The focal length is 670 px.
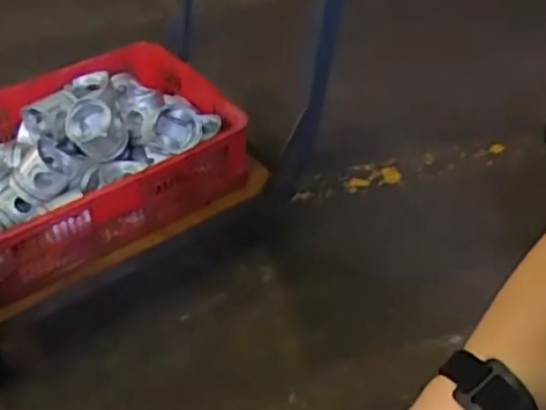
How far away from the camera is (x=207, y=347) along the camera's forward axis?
1294 millimetres

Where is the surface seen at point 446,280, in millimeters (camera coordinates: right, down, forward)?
(334, 144, 1295)

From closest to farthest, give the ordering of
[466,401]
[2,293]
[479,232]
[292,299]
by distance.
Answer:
[466,401] < [2,293] < [292,299] < [479,232]

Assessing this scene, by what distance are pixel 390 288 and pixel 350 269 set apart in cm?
8.5

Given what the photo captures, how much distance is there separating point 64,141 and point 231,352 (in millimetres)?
518

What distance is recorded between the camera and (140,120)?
1.317 m

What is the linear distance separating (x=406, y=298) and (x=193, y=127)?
52.1 cm

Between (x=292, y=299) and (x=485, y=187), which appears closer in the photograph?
(x=292, y=299)

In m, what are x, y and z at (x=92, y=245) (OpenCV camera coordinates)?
(-0.325, 0.072, 1.217)

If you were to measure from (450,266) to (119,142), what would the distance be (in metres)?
0.684

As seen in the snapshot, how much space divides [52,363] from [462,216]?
884mm

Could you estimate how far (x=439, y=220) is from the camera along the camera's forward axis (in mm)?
1464

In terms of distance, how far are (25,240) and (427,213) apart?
2.746 ft

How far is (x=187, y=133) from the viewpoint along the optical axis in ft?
4.194

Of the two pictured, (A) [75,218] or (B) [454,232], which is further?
(B) [454,232]

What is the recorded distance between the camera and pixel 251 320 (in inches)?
50.91

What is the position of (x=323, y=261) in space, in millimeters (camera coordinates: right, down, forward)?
(100, 111, 1326)

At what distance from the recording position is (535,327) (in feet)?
1.301

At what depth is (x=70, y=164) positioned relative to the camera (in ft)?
4.208

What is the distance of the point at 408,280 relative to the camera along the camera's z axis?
1.301 metres

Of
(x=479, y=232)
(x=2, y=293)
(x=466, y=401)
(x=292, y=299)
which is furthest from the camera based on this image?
(x=479, y=232)

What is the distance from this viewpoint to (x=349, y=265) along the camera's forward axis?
132.8 cm

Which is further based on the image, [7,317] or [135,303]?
[135,303]
